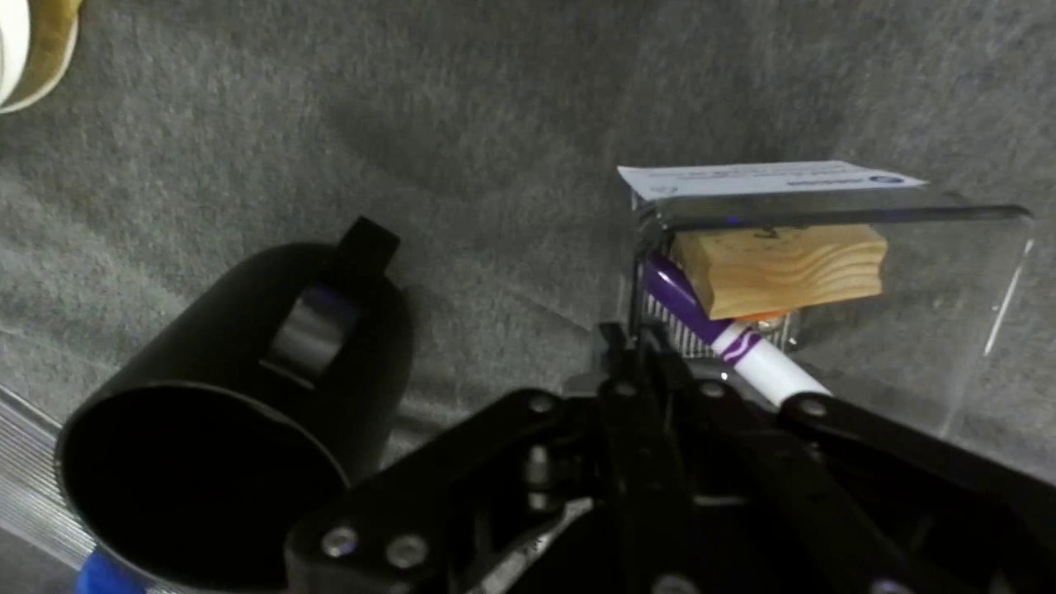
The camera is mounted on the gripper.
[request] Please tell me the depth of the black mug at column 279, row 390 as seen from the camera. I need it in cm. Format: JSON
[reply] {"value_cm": 16.1}
